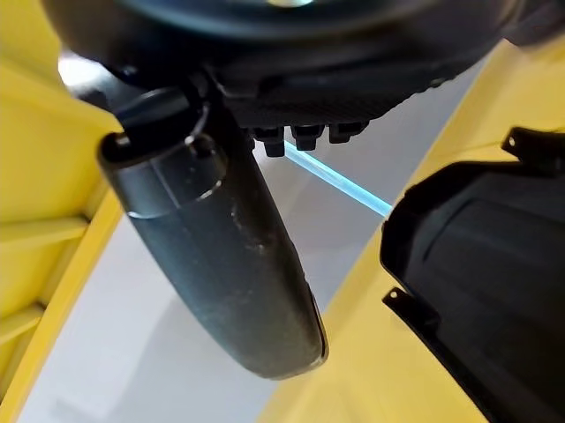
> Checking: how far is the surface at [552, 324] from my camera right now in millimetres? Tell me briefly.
Looks like 124 millimeters.
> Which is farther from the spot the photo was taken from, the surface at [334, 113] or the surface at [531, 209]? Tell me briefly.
The surface at [531, 209] is deeper.
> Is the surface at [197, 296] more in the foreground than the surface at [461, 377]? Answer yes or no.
yes
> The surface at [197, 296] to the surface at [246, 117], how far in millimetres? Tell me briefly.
Roughly 48 millimeters.
